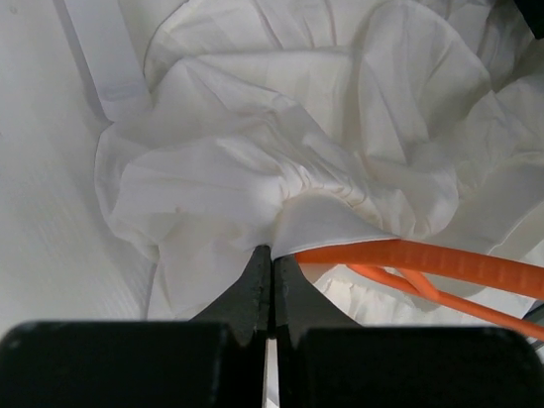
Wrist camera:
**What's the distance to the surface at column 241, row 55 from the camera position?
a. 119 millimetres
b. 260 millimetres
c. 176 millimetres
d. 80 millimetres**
b

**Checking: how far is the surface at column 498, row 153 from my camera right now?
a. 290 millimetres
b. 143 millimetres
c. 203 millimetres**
a

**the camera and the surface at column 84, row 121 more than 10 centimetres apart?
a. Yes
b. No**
a

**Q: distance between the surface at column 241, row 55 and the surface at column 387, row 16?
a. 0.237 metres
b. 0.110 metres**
b

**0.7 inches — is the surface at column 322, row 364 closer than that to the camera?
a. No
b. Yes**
a

